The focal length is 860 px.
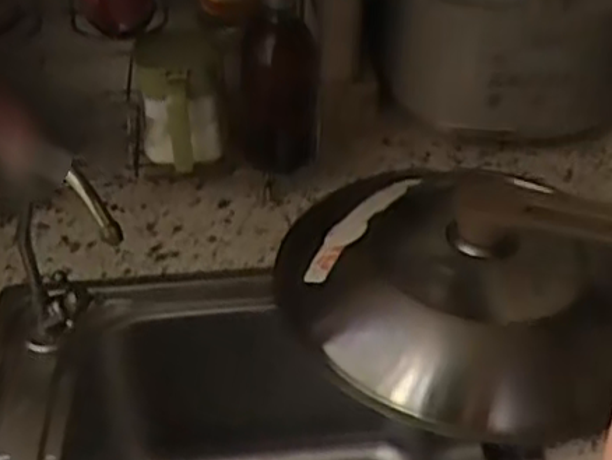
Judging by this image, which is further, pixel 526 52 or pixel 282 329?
pixel 526 52

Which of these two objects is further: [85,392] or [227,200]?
[227,200]

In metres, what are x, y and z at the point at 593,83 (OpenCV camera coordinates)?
(0.293, -0.150, 0.874)

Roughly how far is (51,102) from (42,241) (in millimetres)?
131

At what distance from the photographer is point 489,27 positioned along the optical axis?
0.76m

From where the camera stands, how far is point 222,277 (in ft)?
2.35

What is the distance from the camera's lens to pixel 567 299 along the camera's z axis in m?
0.67

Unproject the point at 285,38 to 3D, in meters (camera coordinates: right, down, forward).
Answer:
(-0.017, -0.160, 0.715)

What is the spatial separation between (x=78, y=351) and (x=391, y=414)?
0.26 meters

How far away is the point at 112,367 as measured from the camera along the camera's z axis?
71.0 cm

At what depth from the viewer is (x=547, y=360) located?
24.05 inches

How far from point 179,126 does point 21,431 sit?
0.913ft

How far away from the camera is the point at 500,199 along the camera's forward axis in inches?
26.05

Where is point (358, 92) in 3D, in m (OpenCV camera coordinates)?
(0.055, -0.144, 0.898)

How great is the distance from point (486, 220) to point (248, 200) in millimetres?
242

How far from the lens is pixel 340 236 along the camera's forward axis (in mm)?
702

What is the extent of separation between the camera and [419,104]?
0.86 meters

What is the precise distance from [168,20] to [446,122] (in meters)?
0.29

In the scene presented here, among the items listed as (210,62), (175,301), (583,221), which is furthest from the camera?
(210,62)

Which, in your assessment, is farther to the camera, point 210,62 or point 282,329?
point 210,62

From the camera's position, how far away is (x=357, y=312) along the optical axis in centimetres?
69.0

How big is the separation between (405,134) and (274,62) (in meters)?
0.20

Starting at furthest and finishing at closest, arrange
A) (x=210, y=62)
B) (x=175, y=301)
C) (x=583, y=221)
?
(x=210, y=62), (x=175, y=301), (x=583, y=221)
